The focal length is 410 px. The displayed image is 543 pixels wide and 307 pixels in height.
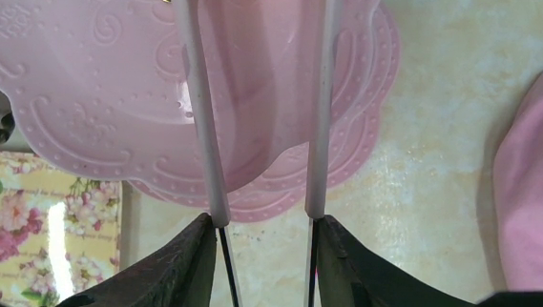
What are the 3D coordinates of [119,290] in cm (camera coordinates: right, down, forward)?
(-2.9, 2.6, 7.9)

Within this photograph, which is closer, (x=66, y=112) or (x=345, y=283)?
(x=345, y=283)

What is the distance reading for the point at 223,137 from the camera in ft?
0.50

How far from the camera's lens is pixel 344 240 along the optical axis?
11.2 cm

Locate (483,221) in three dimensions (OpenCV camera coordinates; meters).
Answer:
(0.183, 0.059, 0.349)

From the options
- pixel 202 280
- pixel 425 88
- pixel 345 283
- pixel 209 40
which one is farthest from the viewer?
pixel 425 88

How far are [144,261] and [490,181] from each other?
13.11 inches

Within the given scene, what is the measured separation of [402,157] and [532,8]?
16.8cm

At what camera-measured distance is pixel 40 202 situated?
1.211 ft

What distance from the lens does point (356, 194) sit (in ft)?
1.17

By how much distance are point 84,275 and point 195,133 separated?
279 millimetres

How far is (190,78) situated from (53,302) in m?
0.33

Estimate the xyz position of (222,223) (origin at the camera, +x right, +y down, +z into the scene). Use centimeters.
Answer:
(-1.6, 2.3, 13.8)

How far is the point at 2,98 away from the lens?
351 mm

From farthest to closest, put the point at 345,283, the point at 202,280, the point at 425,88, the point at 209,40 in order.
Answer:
the point at 425,88 > the point at 209,40 > the point at 202,280 > the point at 345,283

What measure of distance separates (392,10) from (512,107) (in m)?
0.13

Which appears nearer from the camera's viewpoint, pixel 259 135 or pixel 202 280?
pixel 202 280

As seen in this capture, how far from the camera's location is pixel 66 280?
36.8 cm

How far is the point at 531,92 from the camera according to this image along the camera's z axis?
1.112 feet

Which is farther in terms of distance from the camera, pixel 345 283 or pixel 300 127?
pixel 300 127

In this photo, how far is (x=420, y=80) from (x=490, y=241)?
5.98 inches

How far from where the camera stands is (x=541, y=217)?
0.30 meters

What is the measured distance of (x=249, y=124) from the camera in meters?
0.15
